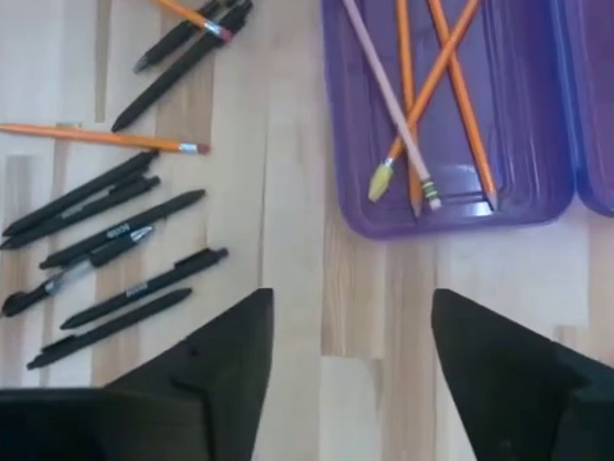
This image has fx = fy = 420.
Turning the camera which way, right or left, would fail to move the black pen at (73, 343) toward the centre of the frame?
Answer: right
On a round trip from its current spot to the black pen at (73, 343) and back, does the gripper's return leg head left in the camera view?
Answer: no
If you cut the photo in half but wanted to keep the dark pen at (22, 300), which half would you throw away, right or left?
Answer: right
